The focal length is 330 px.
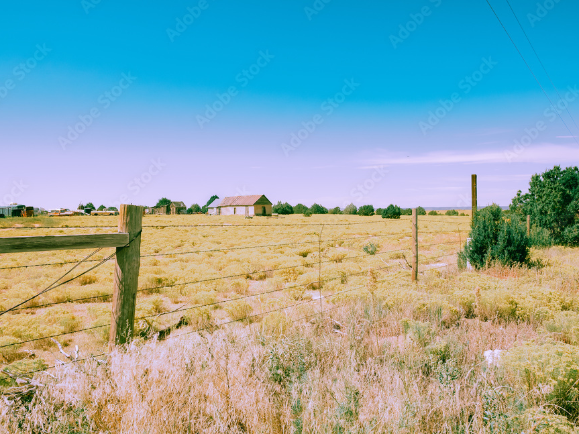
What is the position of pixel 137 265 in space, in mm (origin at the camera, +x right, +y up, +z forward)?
(-1493, -484, 3156)

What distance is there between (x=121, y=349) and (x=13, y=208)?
73847 mm

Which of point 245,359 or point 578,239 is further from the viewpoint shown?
point 578,239

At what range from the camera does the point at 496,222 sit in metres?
10.0

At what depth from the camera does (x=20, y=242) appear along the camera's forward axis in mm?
2381

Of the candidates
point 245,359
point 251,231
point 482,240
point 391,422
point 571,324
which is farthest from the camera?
point 251,231

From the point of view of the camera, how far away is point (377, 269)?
960 centimetres

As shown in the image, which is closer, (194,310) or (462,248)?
(194,310)

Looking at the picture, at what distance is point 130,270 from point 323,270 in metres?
6.92

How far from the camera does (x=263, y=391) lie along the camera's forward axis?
2.58 meters

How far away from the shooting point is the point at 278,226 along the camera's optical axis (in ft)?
121

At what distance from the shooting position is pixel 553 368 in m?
2.75

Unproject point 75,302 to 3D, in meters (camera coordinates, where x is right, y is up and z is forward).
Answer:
(-5.19, -2.09, 7.71)

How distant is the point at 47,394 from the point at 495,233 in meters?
10.3

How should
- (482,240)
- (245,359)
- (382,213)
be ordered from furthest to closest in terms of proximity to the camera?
(382,213), (482,240), (245,359)

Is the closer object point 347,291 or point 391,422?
point 391,422

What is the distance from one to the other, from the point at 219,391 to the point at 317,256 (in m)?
11.0

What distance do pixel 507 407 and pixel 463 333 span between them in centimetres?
152

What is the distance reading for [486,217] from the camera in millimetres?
9631

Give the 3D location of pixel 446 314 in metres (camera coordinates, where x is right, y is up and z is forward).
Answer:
(2.26, -1.41, 4.87)

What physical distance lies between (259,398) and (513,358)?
2301 millimetres

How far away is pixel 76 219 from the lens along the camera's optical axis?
4304cm

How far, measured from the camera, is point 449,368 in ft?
9.33
